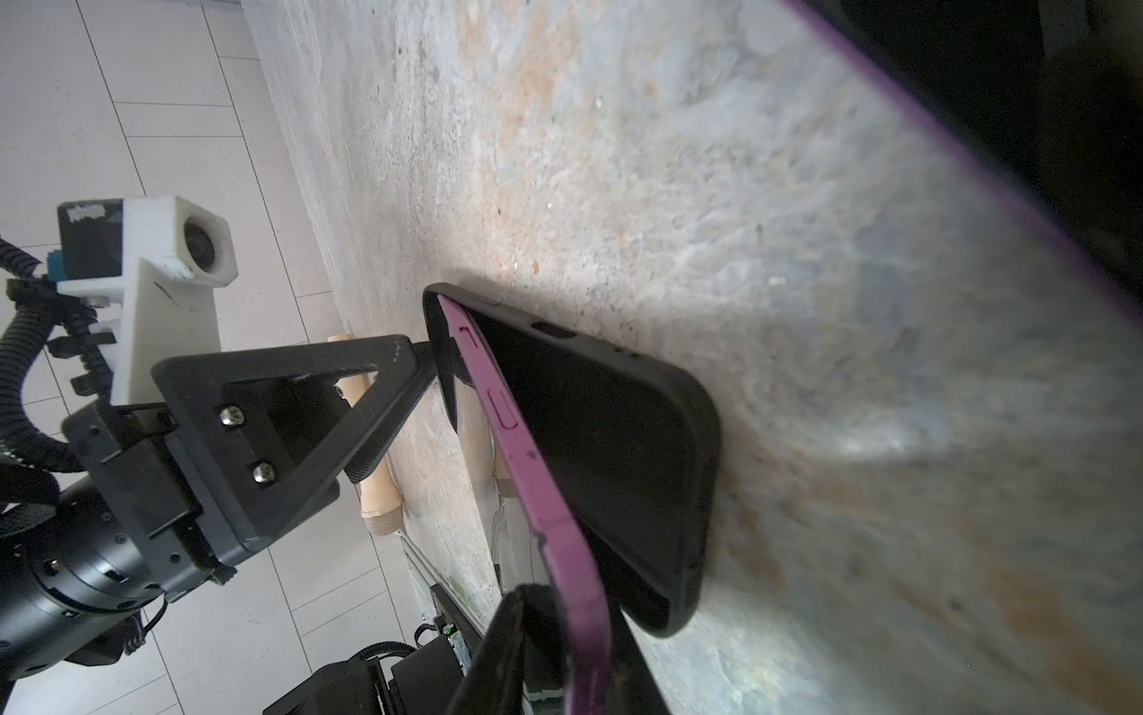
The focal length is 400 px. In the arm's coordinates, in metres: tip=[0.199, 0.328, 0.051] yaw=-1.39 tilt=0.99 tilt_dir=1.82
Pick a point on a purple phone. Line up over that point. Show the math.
Purple phone: pixel (593, 634)
Where the gripper would land: (657, 540)
Error right in the picture: about 0.020 m (measured parallel to the ground, though from here the point appears left of the landing spot)
Error up in the picture: about 0.028 m (measured parallel to the ground, though from here the point appears below the landing spot)
Picture right, in the arm's axes = (cos(yaw), sin(yaw)) = (cos(-1.39), sin(-1.39)) = (0.180, -0.984)
Picture up, in the arm's axes = (-sin(yaw), cos(yaw)) = (0.984, 0.180)
Move = error right * picture right + error up * picture up = 0.020 * (0.180, -0.984) + 0.028 * (0.984, 0.180) = (0.031, -0.015) m
Target = tip + move = (0.199, 0.328) + (0.031, -0.015) = (0.230, 0.313) m
Distance to move = sqrt(0.031^2 + (-0.015)^2) = 0.034 m
Lined up to begin with (within 0.02 m)? 0.034 >= 0.02, so no
